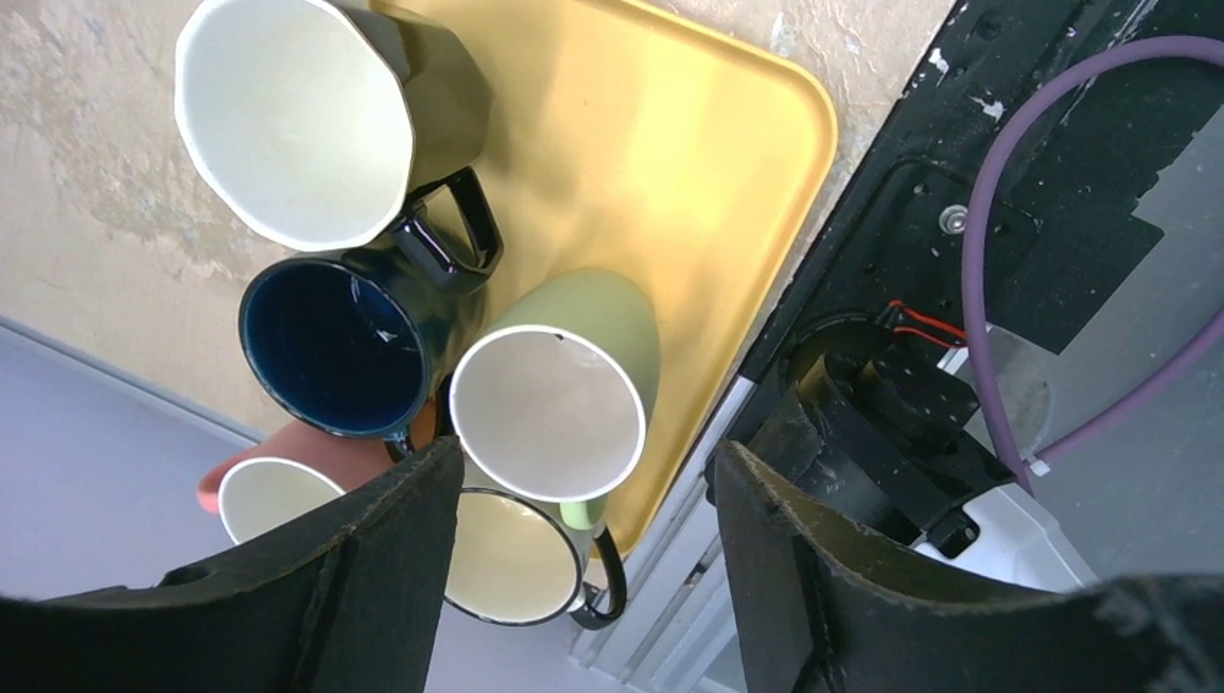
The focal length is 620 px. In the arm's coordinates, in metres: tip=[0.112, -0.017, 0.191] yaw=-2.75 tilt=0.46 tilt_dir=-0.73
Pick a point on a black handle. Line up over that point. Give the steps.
Black handle: at (456, 275)
Spot straight below the gripper: (678, 251)
Offset right in the image ≈ -0.071 m
Offset up in the image ≈ 0.013 m, after correcting for the viewing angle (in raw pixels, the point is below the landing spot)
Image right, in the arm's axes = (cos(yaw), sin(yaw)) = (cos(-2.75), sin(-2.75)) = (-0.924, -0.382)
Image up, in the arm's axes = (-sin(yaw), cos(yaw)) = (0.382, -0.924)
Move = offset right · image right + offset up · image up = -0.071 · (-0.924, -0.382) + 0.013 · (0.382, -0.924) = (0.071, 0.015) m
Target = tip + move = (0.112, -0.017) + (0.071, 0.015) = (0.183, -0.002) m
Length of the move = √(0.071² + 0.015²) = 0.073 m
Lined up already (within 0.02 m)? 0.073 ≥ 0.02, so no
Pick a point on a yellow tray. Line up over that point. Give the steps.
Yellow tray: at (656, 159)
Spot straight below the gripper: (678, 251)
Offset right in the image ≈ -0.013 m
Offset up in the image ≈ 0.044 m
Image right, in the arm's axes = (cos(yaw), sin(yaw)) = (cos(-2.75), sin(-2.75)) = (-0.924, -0.382)
Image up, in the arm's axes = (-sin(yaw), cos(yaw)) = (0.382, -0.924)
Move = offset right · image right + offset up · image up = -0.013 · (-0.924, -0.382) + 0.044 · (0.382, -0.924) = (0.029, -0.036) m
Target = tip + move = (0.112, -0.017) + (0.029, -0.036) = (0.141, -0.053) m
Length of the move = √(0.029² + (-0.036)²) = 0.046 m
Lined up already (within 0.02 m)? 0.046 ≥ 0.02, so no
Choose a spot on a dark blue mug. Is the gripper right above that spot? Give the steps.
Dark blue mug: at (358, 316)
Spot straight below the gripper: (678, 251)
Offset right in the image ≈ -0.172 m
Offset up in the image ≈ -0.042 m
Image right, in the arm's axes = (cos(yaw), sin(yaw)) = (cos(-2.75), sin(-2.75)) = (-0.924, -0.382)
Image up, in the arm's axes = (-sin(yaw), cos(yaw)) = (0.382, -0.924)
Move = offset right · image right + offset up · image up = -0.172 · (-0.924, -0.382) + (-0.042) · (0.382, -0.924) = (0.143, 0.105) m
Target = tip + move = (0.112, -0.017) + (0.143, 0.105) = (0.255, 0.088) m
Length of the move = √(0.143² + 0.105²) = 0.177 m
Lined up (within 0.02 m)? 0.177 ≥ 0.02, so no
